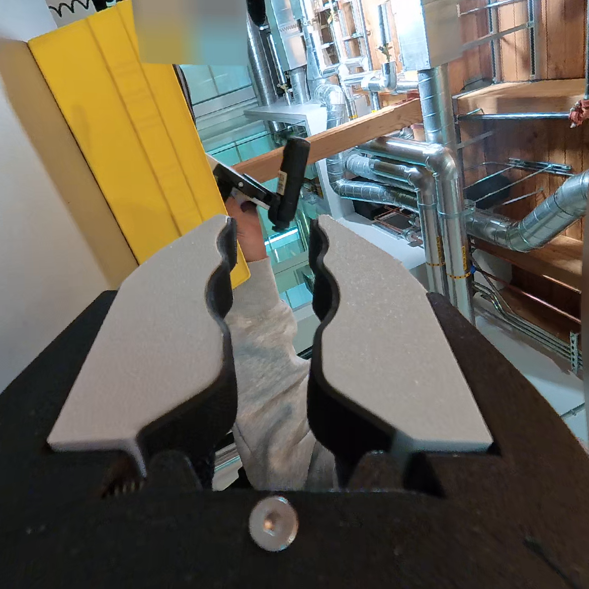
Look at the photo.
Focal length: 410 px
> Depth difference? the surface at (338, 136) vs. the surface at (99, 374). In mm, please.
Around 3005 mm.
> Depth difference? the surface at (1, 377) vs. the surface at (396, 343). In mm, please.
Around 31 mm.
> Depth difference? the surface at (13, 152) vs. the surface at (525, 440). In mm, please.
Around 115 mm.
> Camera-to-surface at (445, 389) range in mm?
Around 74 mm.
